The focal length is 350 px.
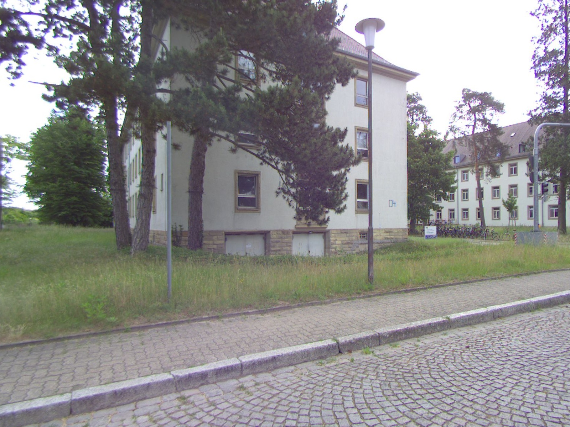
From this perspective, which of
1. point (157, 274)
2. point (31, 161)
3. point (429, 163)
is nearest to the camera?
point (157, 274)

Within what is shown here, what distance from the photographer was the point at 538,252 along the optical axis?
11.1 metres

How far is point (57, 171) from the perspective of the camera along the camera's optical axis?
4308 cm

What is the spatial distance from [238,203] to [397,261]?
47.3 ft

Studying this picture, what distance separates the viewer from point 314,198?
13877 millimetres

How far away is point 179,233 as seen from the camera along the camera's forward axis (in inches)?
713

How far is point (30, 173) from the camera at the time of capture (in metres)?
45.3

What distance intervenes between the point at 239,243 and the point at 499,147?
1760 inches

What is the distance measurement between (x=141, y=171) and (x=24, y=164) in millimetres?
42911

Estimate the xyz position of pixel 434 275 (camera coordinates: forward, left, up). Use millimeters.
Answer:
(8279, -3609, -1444)

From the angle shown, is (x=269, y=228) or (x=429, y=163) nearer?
(x=269, y=228)

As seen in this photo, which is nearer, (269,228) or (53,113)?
(53,113)

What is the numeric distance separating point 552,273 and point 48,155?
4870cm

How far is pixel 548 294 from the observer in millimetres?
6872

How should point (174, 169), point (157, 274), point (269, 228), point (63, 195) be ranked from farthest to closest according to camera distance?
1. point (63, 195)
2. point (269, 228)
3. point (174, 169)
4. point (157, 274)

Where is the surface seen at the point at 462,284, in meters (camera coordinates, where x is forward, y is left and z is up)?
(7.68, -3.99, -1.54)

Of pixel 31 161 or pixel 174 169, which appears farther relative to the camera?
pixel 31 161

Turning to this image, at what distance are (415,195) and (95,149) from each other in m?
40.5

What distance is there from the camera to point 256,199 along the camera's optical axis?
65.7 ft

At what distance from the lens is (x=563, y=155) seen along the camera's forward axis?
2694 cm

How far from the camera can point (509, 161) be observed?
57112 mm

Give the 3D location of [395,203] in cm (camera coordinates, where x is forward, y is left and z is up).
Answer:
(2519, -810, 69)

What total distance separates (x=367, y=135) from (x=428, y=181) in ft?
105
